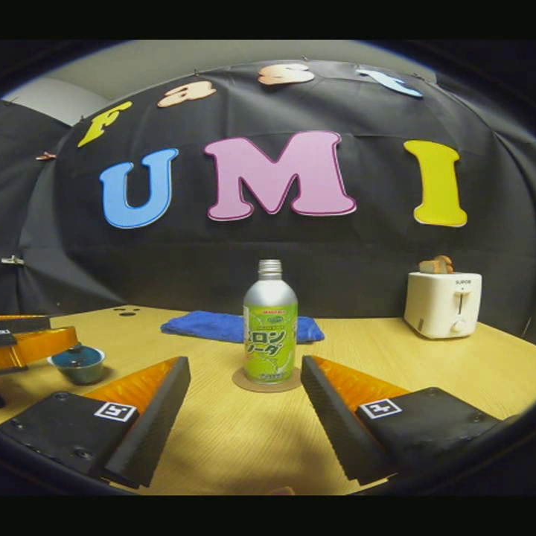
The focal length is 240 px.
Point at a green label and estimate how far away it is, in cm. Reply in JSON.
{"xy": [269, 321], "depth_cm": 27.4}
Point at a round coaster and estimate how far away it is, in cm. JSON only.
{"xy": [262, 388], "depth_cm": 27.8}
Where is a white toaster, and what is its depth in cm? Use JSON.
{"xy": [441, 313], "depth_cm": 34.6}
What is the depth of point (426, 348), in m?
0.326
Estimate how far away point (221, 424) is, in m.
0.202
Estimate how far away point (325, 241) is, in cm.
54.9
